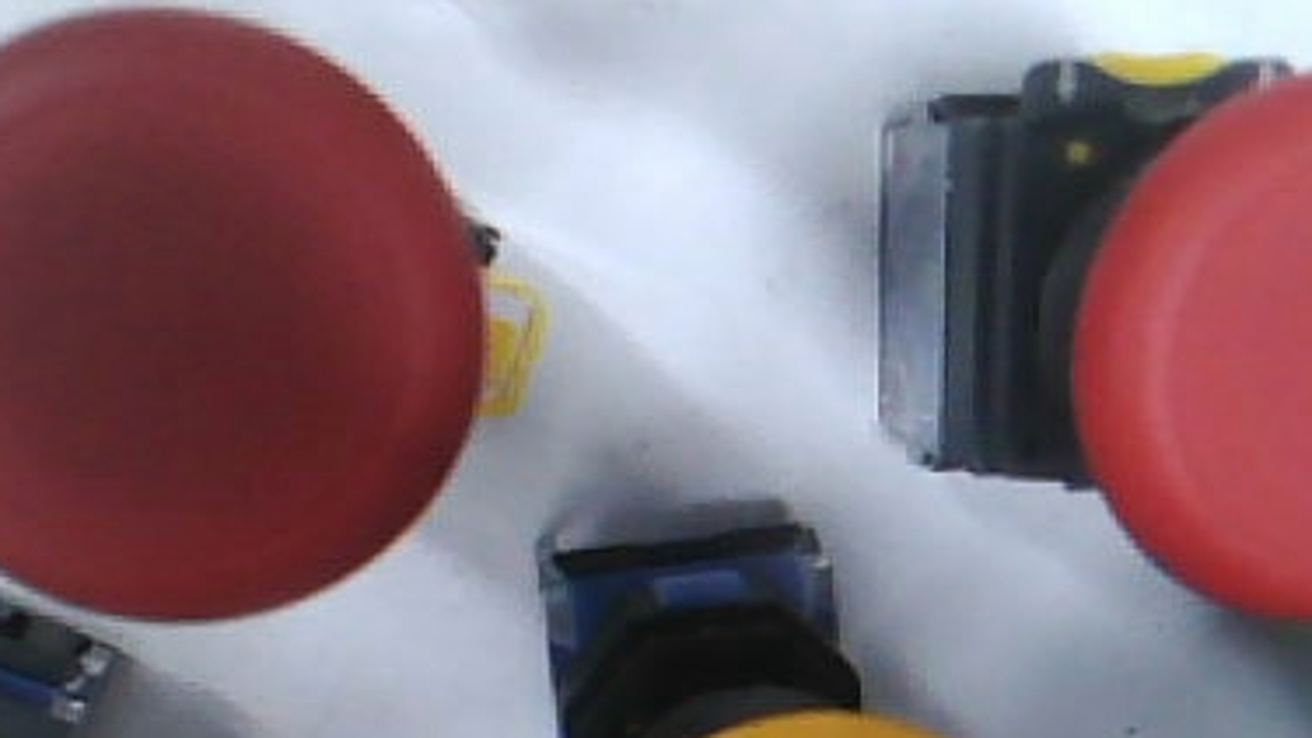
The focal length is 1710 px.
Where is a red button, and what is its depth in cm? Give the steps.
Position in the image: (166, 288)
Edges: (166, 12), (166, 617)
Size in the image = 617 − 12 = 605 px
Real size ≈ 3.7 cm
Distance from the camera = focal length × real size ÷ size in the image = 1710 × 3.7 ÷ 605 = 10.5 cm
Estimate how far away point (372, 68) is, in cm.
17.4
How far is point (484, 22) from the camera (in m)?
0.175
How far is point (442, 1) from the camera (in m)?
0.174
